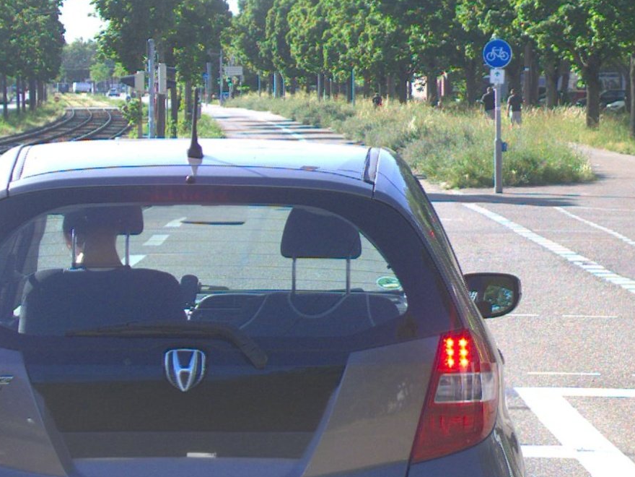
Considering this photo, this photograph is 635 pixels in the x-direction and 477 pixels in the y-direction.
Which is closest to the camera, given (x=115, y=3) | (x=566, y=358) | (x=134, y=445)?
(x=134, y=445)

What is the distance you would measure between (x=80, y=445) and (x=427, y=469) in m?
0.81

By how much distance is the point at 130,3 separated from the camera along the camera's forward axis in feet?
187

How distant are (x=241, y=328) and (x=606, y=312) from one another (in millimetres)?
14197

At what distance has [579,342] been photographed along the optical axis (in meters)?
19.1

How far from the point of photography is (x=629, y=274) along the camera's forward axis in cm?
2768

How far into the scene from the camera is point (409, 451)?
574 cm

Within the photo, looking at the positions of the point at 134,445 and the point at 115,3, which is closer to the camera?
the point at 134,445

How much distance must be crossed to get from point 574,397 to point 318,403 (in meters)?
9.50

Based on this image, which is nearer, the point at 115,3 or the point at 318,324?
the point at 318,324

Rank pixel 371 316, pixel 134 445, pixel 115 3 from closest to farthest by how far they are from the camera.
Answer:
pixel 134 445, pixel 371 316, pixel 115 3

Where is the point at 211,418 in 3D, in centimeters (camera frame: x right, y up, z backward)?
(-25, -41, -576)

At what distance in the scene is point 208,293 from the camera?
8.03 meters

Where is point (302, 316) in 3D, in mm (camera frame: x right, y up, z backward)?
(-43, -225, -7173)

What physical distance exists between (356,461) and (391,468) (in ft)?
0.34

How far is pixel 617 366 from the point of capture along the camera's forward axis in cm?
1733

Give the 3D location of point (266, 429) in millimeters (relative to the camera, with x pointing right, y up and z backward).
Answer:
(-119, -447, -5837)

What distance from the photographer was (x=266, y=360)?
7259 mm

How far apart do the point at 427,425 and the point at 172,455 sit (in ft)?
1.96

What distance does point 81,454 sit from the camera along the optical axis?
5.74 meters

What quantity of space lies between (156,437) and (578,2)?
71.8 metres

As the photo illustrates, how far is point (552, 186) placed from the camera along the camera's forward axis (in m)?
52.4

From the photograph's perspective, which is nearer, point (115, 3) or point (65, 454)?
point (65, 454)
